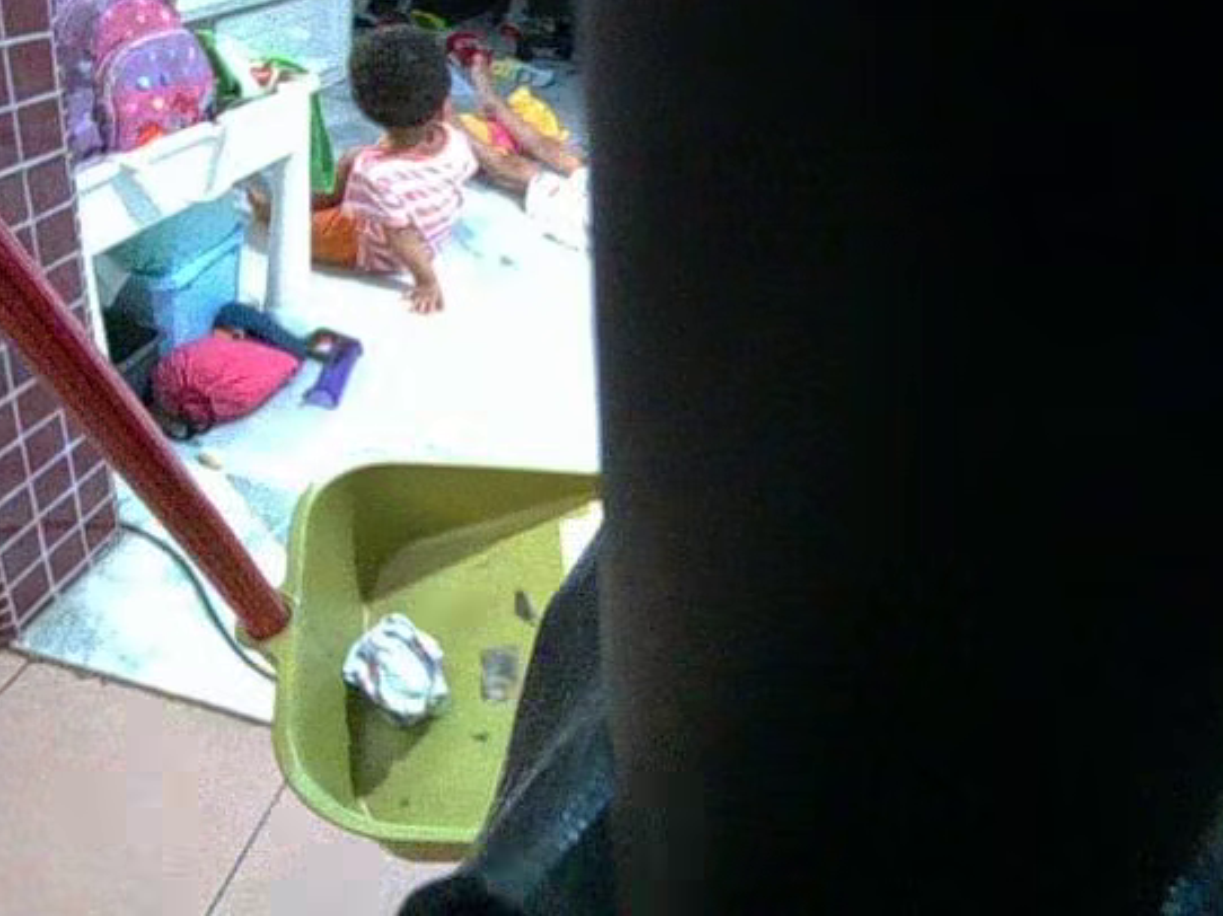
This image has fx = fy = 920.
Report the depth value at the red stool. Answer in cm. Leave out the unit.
no red stool in view
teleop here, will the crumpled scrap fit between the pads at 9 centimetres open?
yes
